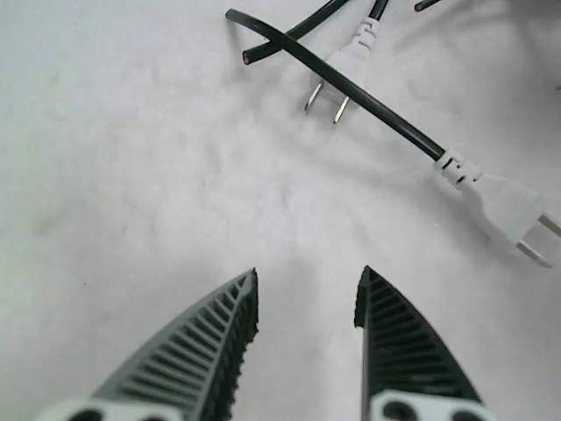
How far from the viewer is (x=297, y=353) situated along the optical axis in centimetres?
13.3

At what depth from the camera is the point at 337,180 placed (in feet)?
0.470

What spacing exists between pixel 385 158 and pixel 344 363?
2.81 inches

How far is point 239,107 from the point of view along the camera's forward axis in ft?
0.508

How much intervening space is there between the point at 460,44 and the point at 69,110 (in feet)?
0.509

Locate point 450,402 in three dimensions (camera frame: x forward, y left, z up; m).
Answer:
(0.081, -0.036, -0.039)

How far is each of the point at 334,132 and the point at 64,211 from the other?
10.9cm

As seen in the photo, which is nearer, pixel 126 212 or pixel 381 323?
pixel 381 323

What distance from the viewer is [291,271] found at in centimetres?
13.9

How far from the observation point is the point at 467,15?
0.147 meters

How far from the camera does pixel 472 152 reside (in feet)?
0.455

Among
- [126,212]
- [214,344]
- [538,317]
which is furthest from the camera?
[126,212]

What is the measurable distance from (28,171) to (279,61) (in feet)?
0.363

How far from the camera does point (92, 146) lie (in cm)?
16.1

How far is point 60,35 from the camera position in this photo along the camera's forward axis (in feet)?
0.566

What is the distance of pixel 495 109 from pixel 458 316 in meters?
0.073

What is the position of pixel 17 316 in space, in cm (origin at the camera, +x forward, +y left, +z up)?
(15.1, 9.6, -4.1)

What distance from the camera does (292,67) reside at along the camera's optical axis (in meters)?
0.154

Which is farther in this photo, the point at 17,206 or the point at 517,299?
the point at 17,206

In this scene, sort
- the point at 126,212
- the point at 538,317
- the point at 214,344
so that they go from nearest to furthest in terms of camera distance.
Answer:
the point at 214,344 < the point at 538,317 < the point at 126,212

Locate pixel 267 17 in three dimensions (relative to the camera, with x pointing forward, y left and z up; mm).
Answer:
(161, 2, 75)
